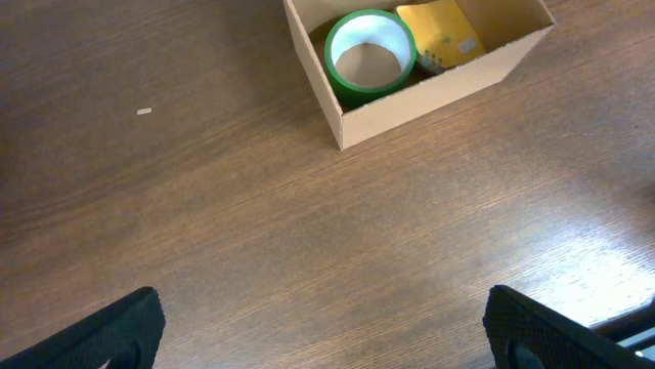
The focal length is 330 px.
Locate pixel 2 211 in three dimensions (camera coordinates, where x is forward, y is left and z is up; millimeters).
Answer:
(373, 370, -30)

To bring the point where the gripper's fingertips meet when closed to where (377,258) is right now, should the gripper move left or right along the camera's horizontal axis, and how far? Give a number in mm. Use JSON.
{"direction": "right", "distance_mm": 50}

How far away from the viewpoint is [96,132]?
382 mm

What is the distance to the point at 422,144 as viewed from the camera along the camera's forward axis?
35.9cm

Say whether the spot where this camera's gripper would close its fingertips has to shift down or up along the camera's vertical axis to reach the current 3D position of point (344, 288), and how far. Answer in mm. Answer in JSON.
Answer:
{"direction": "down", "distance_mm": 71}

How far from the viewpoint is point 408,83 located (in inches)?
14.35

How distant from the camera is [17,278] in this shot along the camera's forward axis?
360 millimetres

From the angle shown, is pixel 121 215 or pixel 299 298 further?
pixel 121 215

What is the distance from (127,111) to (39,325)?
0.249 meters

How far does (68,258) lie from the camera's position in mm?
360

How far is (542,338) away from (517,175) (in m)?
0.318

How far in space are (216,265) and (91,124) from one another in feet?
0.738

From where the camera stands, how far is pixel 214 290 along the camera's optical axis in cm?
34.6

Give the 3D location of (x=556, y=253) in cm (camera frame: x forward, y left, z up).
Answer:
(33.3, -23.0, -6.9)

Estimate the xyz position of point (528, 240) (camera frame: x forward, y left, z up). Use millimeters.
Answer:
(337, -204, -56)

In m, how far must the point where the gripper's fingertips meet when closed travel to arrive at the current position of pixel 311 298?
0.258

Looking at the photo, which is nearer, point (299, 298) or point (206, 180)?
point (299, 298)

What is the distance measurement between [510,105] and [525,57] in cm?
5.9

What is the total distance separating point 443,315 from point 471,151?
0.564 ft

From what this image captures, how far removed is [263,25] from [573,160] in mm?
376

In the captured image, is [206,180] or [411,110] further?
[206,180]

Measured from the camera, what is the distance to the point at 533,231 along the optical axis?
0.338 m

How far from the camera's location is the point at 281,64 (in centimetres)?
38.3

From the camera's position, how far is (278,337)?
33.5 centimetres

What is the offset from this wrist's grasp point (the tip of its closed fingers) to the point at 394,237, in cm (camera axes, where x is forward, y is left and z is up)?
(25.0, -6.9, -2.0)

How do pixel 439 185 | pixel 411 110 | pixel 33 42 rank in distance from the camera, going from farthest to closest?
1. pixel 33 42
2. pixel 439 185
3. pixel 411 110

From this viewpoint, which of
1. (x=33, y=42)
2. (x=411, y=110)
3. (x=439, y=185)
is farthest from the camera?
(x=33, y=42)
